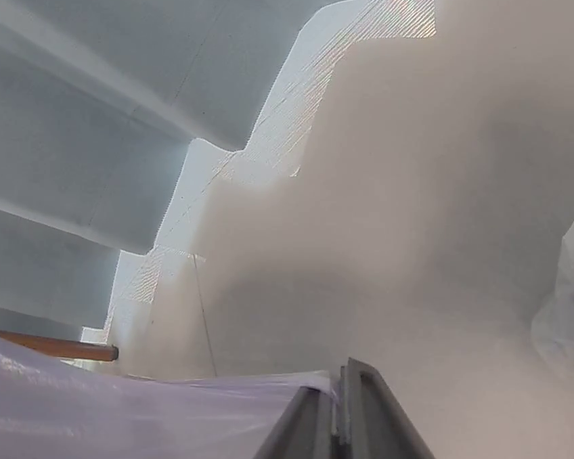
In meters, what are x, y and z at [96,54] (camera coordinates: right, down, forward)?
(-0.158, -0.135, 0.247)

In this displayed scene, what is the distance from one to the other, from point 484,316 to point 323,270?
0.450 ft

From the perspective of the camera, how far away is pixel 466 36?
0.242m

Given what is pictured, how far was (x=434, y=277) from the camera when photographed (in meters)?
0.216

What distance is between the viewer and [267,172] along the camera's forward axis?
38.6 centimetres

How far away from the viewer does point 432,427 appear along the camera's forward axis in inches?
7.41

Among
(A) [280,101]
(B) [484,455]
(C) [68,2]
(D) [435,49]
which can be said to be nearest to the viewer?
(B) [484,455]

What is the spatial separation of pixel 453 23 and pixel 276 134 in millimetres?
226

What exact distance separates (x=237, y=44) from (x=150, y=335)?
1.313 ft

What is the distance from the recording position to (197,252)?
0.450m

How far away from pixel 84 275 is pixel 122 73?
1.220 feet

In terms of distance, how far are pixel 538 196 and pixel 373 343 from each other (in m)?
0.149

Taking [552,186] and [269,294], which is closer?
[552,186]

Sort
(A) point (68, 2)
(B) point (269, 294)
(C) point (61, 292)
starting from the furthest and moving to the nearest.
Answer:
(C) point (61, 292)
(B) point (269, 294)
(A) point (68, 2)

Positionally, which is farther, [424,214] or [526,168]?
[424,214]

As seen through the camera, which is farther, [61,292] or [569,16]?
[61,292]

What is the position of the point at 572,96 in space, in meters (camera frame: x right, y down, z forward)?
(0.184, -0.085, 0.168)

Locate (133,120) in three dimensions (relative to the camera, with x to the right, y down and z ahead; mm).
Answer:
(-195, -132, 412)

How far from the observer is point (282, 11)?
13.49 inches

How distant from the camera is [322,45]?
0.387 m

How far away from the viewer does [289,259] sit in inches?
12.73

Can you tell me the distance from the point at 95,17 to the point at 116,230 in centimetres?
25.6

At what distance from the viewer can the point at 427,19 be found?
27.8 centimetres
